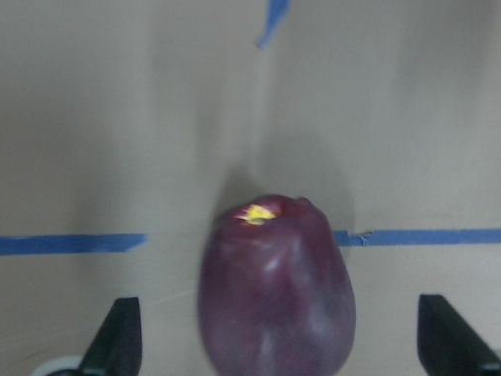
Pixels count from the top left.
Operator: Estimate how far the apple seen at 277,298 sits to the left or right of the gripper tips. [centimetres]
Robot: 0.2 to the right
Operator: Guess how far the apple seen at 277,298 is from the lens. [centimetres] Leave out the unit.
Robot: 18.0
